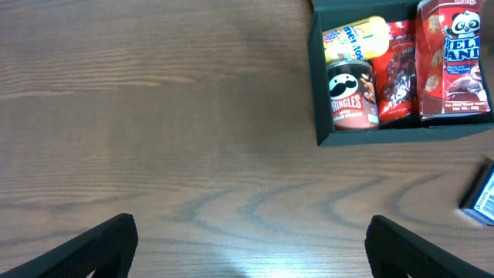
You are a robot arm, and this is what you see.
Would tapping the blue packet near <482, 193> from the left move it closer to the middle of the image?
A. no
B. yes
A
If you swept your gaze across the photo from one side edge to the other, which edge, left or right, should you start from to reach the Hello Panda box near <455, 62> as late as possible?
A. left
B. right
A
